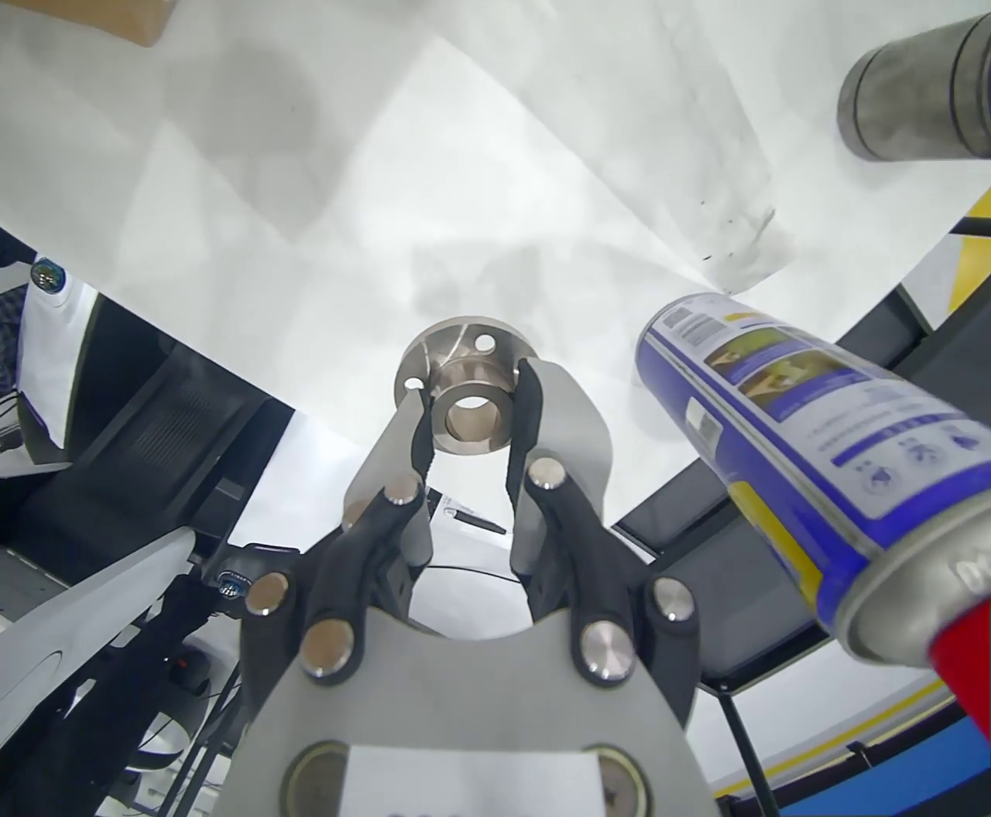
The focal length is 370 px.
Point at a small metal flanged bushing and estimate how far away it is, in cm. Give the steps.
Pixel: (456, 353)
Endpoints: (439, 450), (481, 317)
Apparent size = √((481 - 439)² + (450 - 317)²) = 139 px
Real size ≈ 5.1 cm
Depth = focal length × real size / apparent size = 370 × 5.1 / 139 = 13.6 cm
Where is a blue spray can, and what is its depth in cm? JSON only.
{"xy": [788, 442], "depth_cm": 10.4}
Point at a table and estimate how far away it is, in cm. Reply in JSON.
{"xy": [542, 153], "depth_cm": 17.2}
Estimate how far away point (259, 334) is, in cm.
22.5
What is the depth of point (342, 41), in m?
0.16
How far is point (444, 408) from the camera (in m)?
0.13
